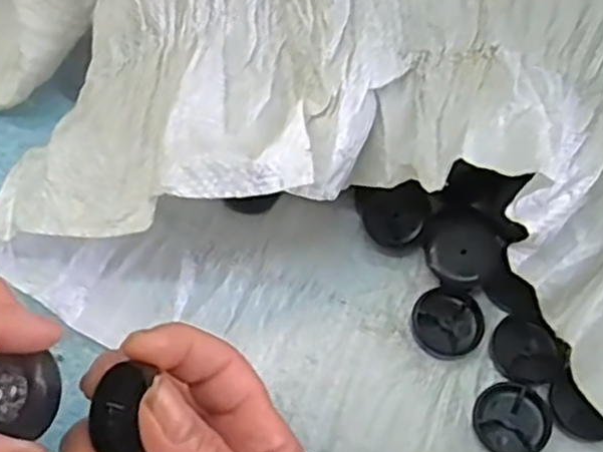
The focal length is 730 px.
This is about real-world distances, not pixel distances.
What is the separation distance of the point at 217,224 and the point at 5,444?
0.519 feet

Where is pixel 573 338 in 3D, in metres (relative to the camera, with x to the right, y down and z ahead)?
(0.114, 0.047, 0.310)

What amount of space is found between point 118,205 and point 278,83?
9.2 cm

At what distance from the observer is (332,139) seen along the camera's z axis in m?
0.297

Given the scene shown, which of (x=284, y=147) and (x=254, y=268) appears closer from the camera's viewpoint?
(x=284, y=147)

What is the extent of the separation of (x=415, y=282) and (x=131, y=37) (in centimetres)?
17.6

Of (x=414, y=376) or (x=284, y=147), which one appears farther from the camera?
(x=414, y=376)

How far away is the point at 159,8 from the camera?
1.099 feet

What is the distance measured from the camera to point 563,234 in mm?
334

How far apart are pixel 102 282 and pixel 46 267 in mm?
26

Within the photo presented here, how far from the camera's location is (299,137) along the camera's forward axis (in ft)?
0.936

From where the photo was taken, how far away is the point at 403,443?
0.325m

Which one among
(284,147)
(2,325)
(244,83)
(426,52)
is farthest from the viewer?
(426,52)

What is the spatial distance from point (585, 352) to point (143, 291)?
0.196 metres

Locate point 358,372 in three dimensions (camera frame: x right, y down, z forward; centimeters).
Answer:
(2.6, 6.6, 33.4)

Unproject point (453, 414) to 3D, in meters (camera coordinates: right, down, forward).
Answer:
(0.068, 0.084, 0.331)

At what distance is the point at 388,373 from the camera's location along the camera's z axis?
1.100 ft

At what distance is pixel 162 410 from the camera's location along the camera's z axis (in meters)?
0.220

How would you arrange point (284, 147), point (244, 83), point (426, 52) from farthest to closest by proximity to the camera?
point (426, 52) → point (244, 83) → point (284, 147)

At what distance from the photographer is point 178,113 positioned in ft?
0.926

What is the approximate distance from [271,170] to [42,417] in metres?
0.117

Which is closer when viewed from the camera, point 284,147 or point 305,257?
point 284,147

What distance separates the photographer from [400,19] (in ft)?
1.158
